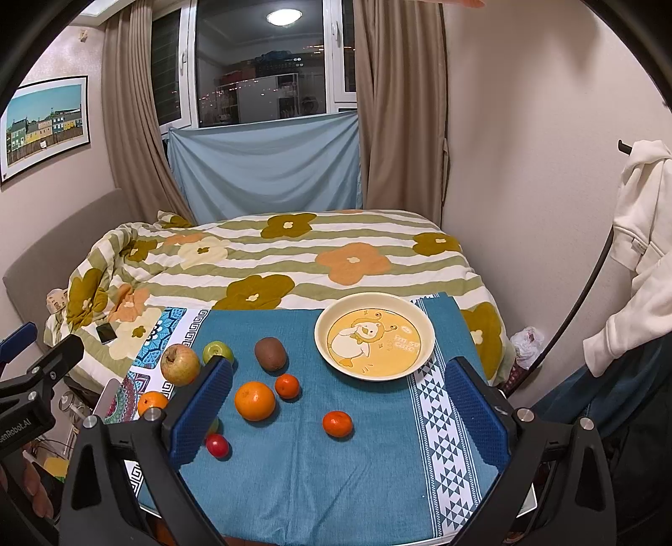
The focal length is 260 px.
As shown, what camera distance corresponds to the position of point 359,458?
280mm

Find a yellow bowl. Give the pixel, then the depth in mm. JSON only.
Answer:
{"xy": [324, 332], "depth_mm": 444}

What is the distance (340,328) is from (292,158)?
1382mm

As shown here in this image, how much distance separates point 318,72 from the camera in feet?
3.892

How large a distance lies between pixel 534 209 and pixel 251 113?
162.2cm

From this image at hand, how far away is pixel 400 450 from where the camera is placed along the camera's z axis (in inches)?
11.19

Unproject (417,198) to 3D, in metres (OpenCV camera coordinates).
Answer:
(0.524, -0.574, 1.542)

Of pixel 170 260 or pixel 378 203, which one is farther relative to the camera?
pixel 378 203

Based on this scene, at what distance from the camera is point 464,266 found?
0.901m

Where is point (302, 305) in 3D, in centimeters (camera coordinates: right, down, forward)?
(-10.8, 5.7, 81.2)

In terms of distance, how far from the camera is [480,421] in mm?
76

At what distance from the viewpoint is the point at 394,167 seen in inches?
54.24

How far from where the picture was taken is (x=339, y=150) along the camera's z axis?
4.823ft

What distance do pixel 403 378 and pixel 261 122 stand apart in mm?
1643

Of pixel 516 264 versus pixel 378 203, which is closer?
pixel 516 264

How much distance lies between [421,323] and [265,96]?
161.8cm

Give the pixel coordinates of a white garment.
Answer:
(642, 251)

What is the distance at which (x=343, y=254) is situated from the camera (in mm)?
1049
